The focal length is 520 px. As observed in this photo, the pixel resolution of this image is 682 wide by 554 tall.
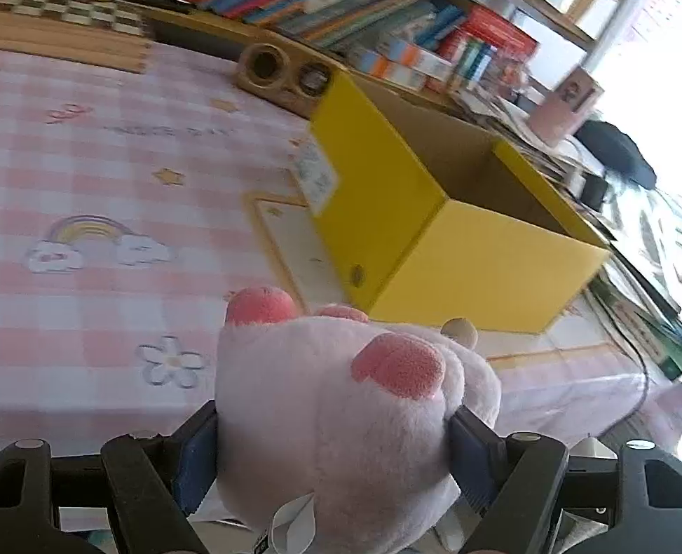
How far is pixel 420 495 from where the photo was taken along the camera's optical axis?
0.118 meters

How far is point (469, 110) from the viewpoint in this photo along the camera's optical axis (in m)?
0.942

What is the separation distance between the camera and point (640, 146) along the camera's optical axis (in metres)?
1.748

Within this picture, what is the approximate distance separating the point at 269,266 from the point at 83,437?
0.193m

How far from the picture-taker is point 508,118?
35.14 inches

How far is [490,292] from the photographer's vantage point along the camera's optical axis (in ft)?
1.395

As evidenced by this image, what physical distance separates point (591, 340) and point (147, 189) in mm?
510

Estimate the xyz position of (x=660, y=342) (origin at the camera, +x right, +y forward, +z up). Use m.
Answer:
(0.449, 0.634, -0.089)

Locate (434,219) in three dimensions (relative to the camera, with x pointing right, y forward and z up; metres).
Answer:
(0.062, 0.341, 0.038)

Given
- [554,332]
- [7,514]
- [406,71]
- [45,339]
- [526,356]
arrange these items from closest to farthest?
1. [7,514]
2. [45,339]
3. [526,356]
4. [554,332]
5. [406,71]

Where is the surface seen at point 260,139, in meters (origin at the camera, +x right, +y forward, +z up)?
(-0.087, 0.553, 0.150)

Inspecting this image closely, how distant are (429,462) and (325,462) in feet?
0.080

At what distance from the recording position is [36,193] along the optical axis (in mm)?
325

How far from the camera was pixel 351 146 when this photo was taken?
1.418 ft

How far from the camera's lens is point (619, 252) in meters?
0.728

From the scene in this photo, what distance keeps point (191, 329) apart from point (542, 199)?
396mm

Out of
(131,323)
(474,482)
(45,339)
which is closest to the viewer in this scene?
(474,482)

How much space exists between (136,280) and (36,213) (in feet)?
0.292

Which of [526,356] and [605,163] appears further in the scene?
[605,163]

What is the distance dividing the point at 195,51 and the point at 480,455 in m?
0.723

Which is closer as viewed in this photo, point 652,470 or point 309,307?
point 652,470

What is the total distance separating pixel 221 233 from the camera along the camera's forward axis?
39.3 cm

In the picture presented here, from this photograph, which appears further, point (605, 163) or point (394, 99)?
point (605, 163)
